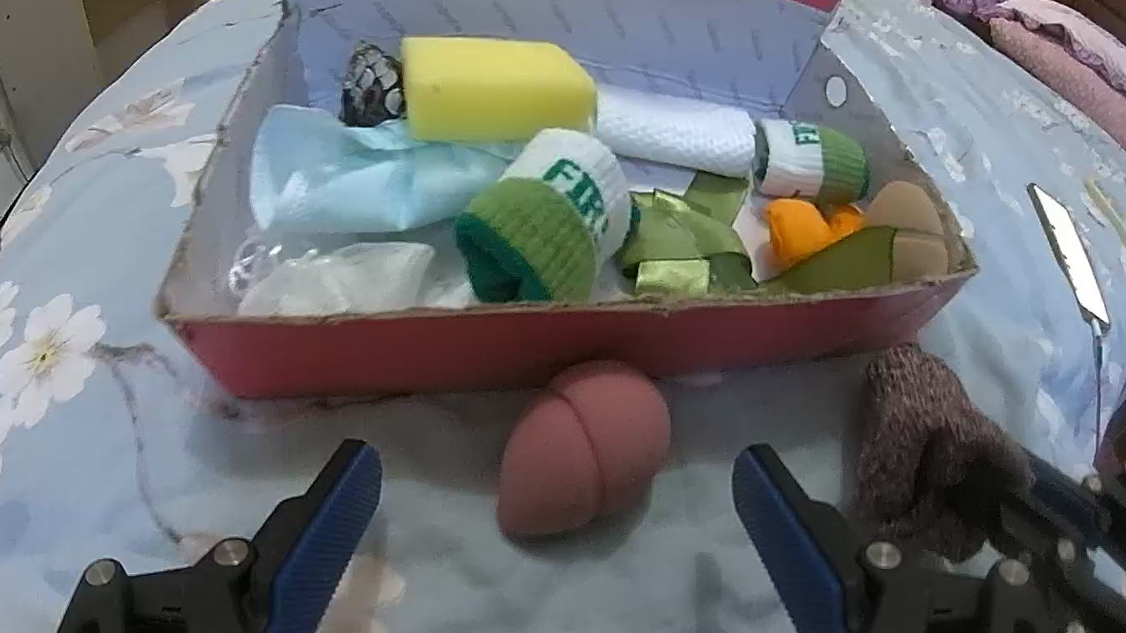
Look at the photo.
In a depth map from this camera where larger values mean farther, would the pink sponge ball have a larger value than the white cloth roll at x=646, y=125?
No.
With a gradient filter shading the lower part of the frame, which of the pink sponge ball or the yellow sponge receives heavier shading?
The pink sponge ball.
Numbering them 1 and 2 from the right in this photo, which gets number 1, the yellow sponge or the white cloth roll?
The white cloth roll.
If the yellow sponge were shoved straight away from the white cloth roll, which way would it slide in the camera's view, right or left?
Left.
If the picture were mirrored top-to-bottom, would the white cloth roll then sit nearer the top edge than the pink sponge ball?
No.
